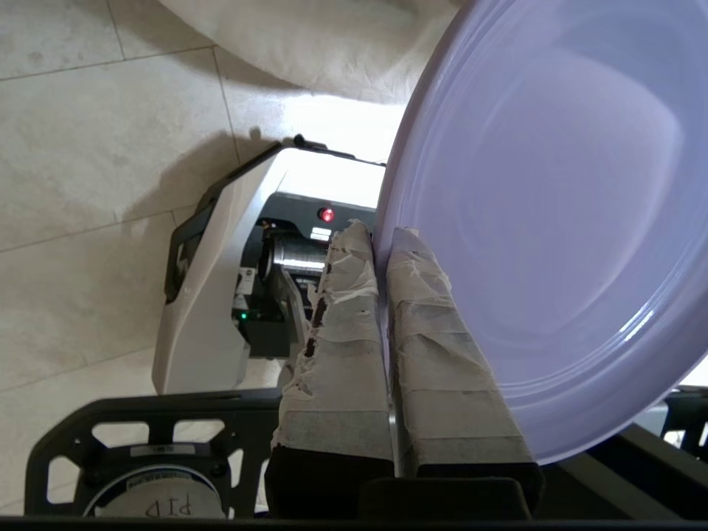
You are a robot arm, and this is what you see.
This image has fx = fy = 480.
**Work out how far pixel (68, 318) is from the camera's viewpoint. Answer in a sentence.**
That's 110.7 cm.

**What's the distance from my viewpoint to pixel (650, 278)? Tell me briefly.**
Maybe 20.7 cm.

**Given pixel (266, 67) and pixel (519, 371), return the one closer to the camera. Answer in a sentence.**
The closer one is pixel (519, 371).

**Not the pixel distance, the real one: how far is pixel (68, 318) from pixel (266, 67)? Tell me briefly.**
approx 78.7 cm

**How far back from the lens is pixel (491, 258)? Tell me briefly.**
Around 18.1 cm.

